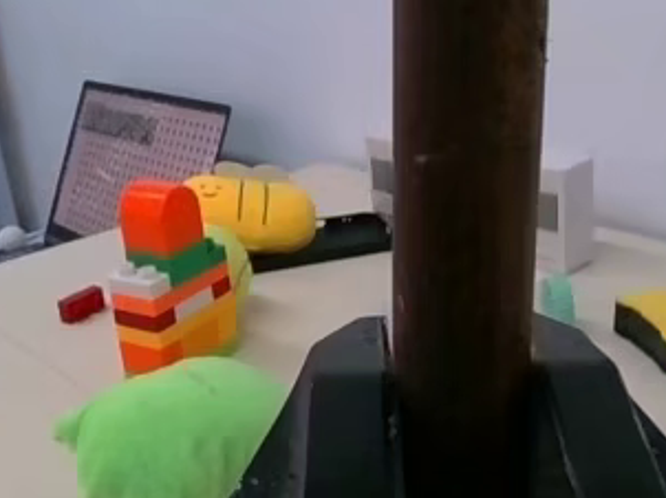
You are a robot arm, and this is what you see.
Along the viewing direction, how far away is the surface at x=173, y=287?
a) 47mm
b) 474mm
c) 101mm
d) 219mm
b)
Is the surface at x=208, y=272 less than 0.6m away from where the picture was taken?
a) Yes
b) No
a)
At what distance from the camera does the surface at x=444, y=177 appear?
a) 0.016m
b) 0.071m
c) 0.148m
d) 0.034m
b)
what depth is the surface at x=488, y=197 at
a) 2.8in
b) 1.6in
a)
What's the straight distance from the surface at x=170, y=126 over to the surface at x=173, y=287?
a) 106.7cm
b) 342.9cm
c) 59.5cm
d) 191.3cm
c)
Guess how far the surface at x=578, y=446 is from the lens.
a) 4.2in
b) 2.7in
b)
